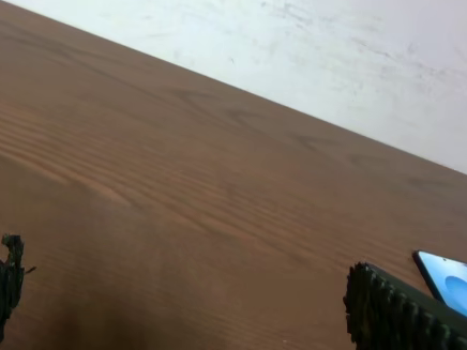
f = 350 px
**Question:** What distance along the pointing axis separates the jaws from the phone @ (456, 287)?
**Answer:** 7.6 in.

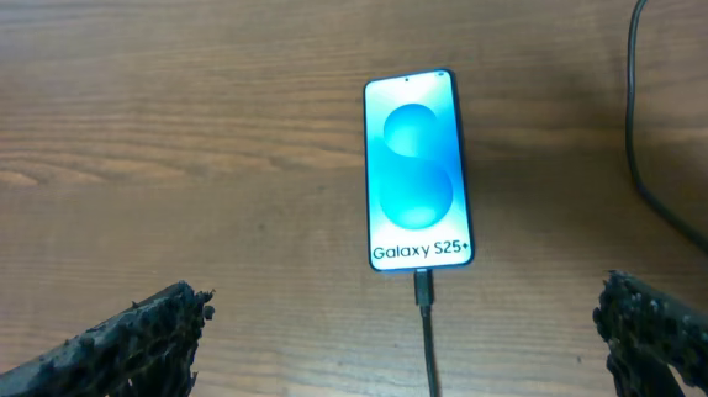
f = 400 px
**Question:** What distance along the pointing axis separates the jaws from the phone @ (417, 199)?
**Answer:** 7.4 in.

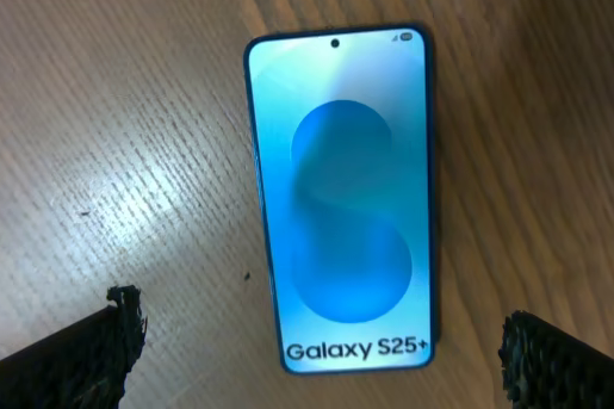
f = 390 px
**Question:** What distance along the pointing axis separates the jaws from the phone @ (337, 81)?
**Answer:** 3.8 in.

